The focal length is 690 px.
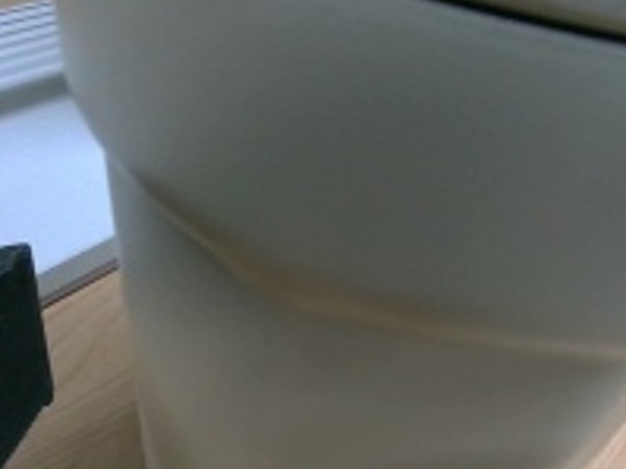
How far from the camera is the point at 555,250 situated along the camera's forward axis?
53 millimetres

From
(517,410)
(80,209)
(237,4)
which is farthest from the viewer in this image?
(80,209)

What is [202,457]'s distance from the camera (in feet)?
0.305

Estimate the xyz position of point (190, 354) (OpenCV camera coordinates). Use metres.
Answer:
(-0.014, 0.014, 0.080)

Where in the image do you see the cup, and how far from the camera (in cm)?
(369, 382), 7.0 cm

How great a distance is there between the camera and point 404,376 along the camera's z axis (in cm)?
6.8

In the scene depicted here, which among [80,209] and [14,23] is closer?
[80,209]

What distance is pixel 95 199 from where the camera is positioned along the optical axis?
0.210 metres

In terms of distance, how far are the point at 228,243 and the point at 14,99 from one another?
0.699 feet

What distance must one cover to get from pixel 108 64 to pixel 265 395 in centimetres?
3.8

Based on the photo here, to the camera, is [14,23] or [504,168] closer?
[504,168]

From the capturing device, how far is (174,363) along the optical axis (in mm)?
84

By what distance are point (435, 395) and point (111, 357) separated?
133 mm

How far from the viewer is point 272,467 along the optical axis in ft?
0.277

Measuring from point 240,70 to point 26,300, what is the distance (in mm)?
46

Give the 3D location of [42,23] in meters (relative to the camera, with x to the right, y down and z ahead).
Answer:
(-0.113, -0.088, 0.296)

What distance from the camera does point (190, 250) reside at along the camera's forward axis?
0.069 m

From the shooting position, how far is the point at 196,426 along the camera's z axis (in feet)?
0.292
